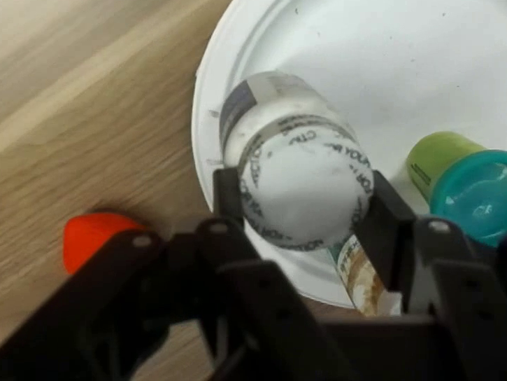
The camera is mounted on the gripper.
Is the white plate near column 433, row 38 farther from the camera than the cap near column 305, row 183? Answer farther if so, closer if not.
Farther

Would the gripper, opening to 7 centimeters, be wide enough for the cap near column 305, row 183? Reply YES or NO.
YES

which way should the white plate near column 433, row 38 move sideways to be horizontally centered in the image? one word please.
Left

